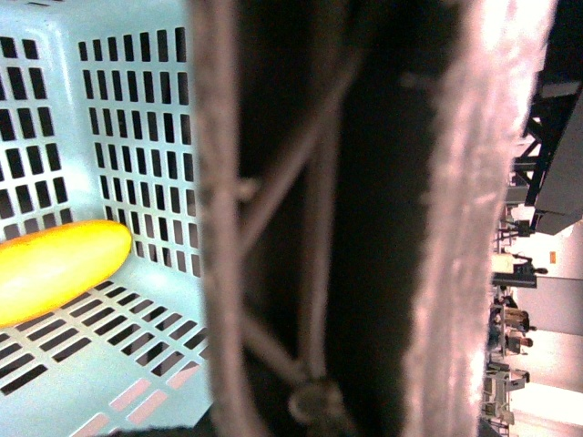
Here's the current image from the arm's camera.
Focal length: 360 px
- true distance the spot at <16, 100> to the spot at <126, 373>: 20.4 centimetres
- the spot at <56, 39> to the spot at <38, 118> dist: 5.9 centimetres
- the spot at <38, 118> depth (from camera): 26.4 centimetres
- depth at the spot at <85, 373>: 24.0 centimetres
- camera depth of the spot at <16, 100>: 25.2 centimetres
